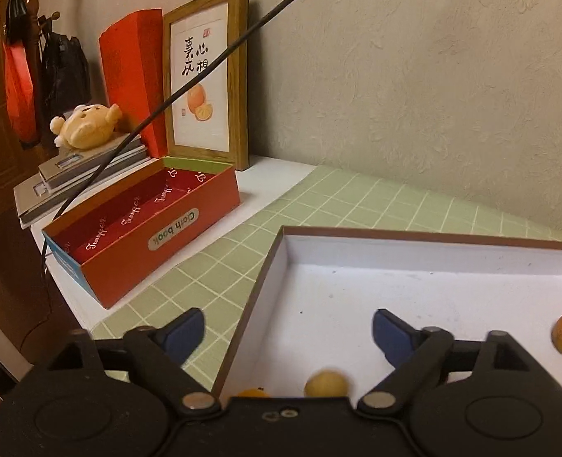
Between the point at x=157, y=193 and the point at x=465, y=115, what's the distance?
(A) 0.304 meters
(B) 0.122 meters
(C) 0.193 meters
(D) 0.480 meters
(D)
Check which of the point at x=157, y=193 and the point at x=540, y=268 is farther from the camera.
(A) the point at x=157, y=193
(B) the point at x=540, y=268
(A)
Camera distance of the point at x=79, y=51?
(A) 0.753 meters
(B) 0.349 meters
(A)
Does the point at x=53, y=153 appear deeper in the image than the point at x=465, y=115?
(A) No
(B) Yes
(B)
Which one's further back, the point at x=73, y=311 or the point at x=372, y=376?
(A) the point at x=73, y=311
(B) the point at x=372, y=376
(A)
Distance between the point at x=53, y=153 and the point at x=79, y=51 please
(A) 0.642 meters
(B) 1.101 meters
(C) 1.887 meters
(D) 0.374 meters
(D)
